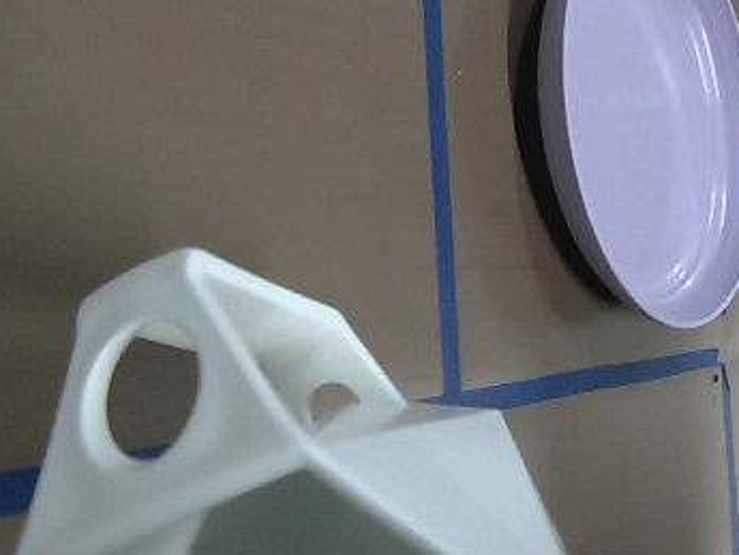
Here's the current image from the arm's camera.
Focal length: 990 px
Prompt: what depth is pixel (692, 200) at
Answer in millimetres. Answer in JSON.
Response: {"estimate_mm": 494}

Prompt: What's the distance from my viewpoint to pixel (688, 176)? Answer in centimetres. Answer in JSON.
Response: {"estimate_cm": 49.5}

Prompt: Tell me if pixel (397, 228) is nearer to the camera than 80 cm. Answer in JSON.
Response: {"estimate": true}

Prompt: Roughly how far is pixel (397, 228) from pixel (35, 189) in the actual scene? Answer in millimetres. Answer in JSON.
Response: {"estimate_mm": 127}

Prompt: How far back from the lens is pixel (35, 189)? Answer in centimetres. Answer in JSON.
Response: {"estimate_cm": 24.5}

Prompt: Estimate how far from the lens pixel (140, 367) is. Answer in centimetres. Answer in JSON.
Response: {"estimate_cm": 26.1}

